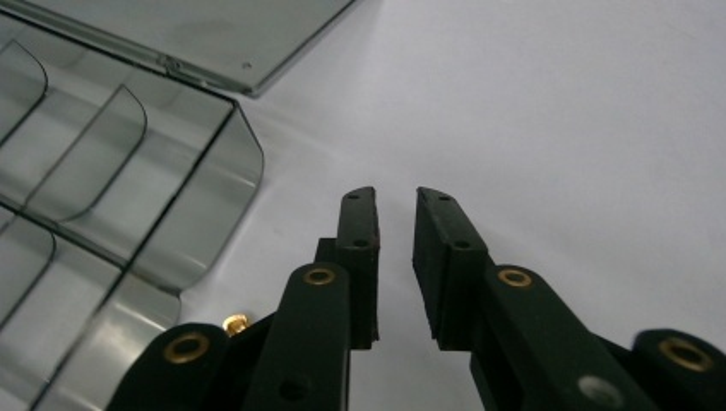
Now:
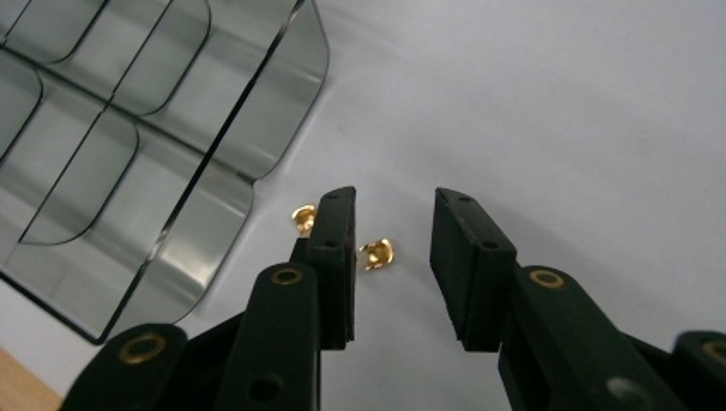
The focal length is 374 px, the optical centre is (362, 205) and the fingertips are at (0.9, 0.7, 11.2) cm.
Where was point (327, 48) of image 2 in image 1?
[261, 151]
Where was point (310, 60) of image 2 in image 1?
[246, 162]
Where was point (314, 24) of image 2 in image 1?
[244, 130]
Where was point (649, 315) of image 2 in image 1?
out of view
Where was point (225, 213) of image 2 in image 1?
[144, 327]
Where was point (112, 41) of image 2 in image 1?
[38, 143]
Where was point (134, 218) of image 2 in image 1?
[40, 337]
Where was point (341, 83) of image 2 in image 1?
[277, 184]
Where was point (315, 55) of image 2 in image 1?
[250, 157]
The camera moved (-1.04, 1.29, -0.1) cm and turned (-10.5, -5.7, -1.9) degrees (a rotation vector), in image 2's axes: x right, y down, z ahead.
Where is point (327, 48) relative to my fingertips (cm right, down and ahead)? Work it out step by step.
Match in image 1: (261, 151)
Lens distortion: small
Without the rotation = (261, 151) rotated by (10.5, 5.7, 1.9) degrees = (300, 77)
Parallax in y = 77 − 48 = 29 px
Pixels from centre = 77 − 205 = -128 px
Depth = (focal length × move down − pixels from centre × move ahead) / parallax = (374 × 1.29 − (-128) × (-0.1)) / 29 = (482.46 − 12.8) / 29 = 469.66 / 29 = 16.2 cm
Right of the camera = (x − centre x) × depth / focal length = (327 − 362) × 16.2 / 374 = -1.5 cm
Down from the camera = (y − centre y) × depth / focal length = (48 − 205) × 16.2 / 374 = -6.8 cm
Offset = (right, down, depth) − fingertips = (-1.5, -6.8, 16.2) − (0.9, 0.7, 11.2) = (-2.4, -7.5, 5.0) cm
Would the fingertips close on that exact spot? no
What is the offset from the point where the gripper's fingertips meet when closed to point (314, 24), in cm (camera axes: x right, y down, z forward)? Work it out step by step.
Match in image 1: (244, 130)
Lens distortion: small
Without the rotation = (244, 130) rotated by (10.5, 5.7, 1.9) degrees = (282, 55)
Parallax in x = 282 − 314 = -32 px
Pixels from centre = 282 − 362 = -80 px
Depth = (focal length × move right − pixels from centre × move ahead) / parallax = (374 × (-1.04) − (-80) × (-0.1)) / (-32) = (-388.96 − 8) / (-32) = -396.96 / (-32) = 12.4 cm
Right of the camera = (x − centre x) × depth / focal length = (314 − 362) × 12.4 / 374 = -1.6 cm
Down from the camera = (y − centre y) × depth / focal length = (24 − 205) × 12.4 / 374 = -6.0 cm
Offset = (right, down, depth) − fingertips = (-1.6, -6.0, 12.4) − (0.9, 0.7, 11.2) = (-2.5, -6.7, 1.2) cm
Would the fingertips close on that exact spot? no
